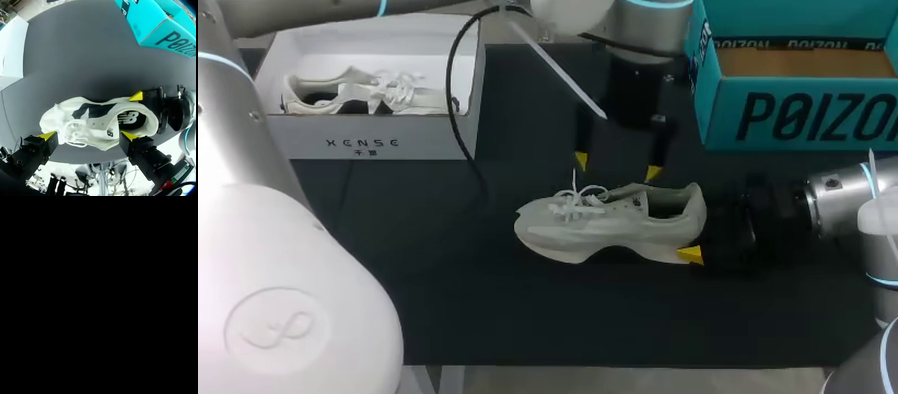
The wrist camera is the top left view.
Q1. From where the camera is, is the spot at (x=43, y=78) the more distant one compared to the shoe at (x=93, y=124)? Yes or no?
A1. yes

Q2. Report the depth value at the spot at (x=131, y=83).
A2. approximately 23.2 cm

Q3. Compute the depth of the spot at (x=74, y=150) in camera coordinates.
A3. approximately 25.6 cm

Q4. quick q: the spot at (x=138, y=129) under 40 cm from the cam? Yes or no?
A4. yes

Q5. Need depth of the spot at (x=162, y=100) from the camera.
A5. approximately 18.2 cm

